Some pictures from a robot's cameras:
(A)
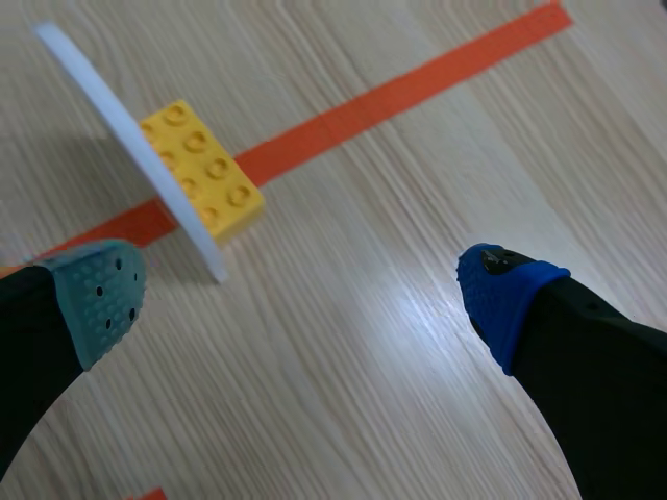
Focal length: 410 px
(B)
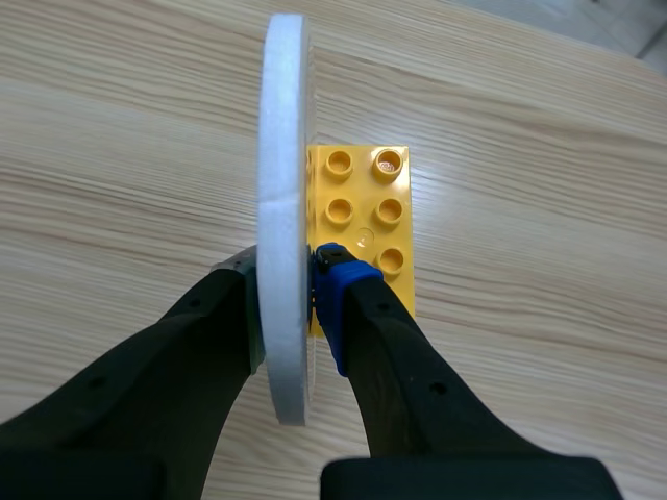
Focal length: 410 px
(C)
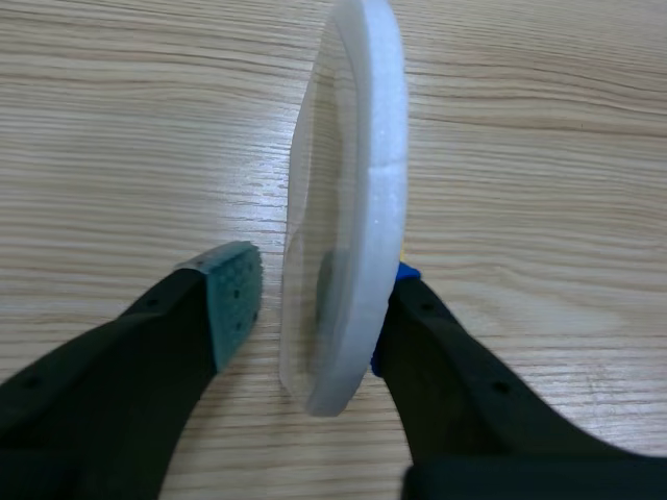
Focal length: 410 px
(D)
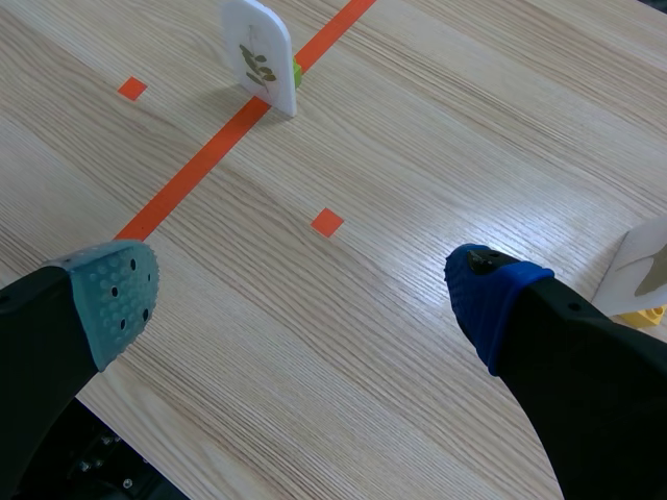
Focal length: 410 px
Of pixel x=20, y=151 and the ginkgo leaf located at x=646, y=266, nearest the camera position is the ginkgo leaf located at x=646, y=266.
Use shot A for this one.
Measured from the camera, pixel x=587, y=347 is 7.3 cm away.
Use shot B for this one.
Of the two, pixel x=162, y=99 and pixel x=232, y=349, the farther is pixel x=162, y=99.
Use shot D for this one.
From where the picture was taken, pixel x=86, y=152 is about 34.8 cm away.
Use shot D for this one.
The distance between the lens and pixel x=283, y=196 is 34.2 cm.
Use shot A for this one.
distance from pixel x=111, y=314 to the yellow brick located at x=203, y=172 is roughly 8.9 cm
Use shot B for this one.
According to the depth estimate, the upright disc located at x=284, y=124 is 8.1 cm from the camera.
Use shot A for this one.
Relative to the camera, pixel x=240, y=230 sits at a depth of 19.7 cm.
